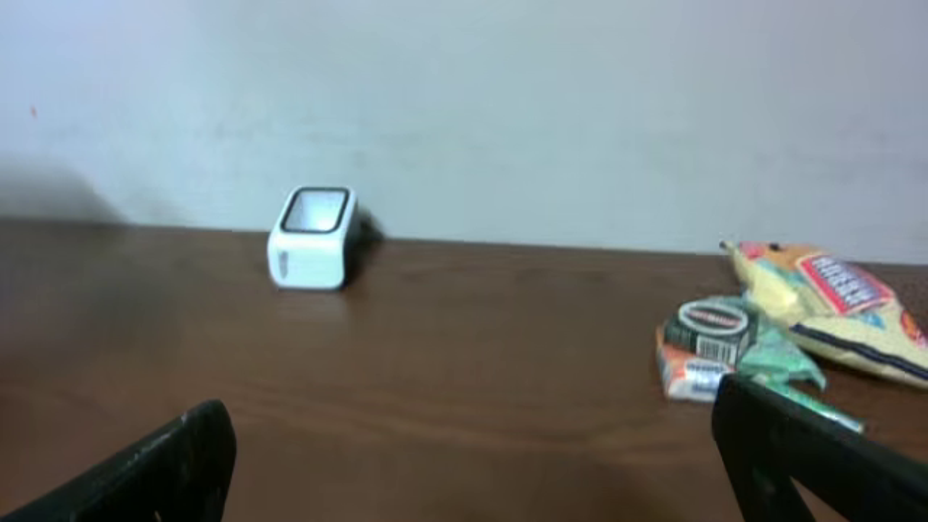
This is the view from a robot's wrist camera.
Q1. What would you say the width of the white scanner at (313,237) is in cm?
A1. ~9.2 cm.

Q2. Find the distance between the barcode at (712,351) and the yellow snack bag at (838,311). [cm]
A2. ~14.7 cm.

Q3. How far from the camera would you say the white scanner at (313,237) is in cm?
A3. ~53.3 cm.

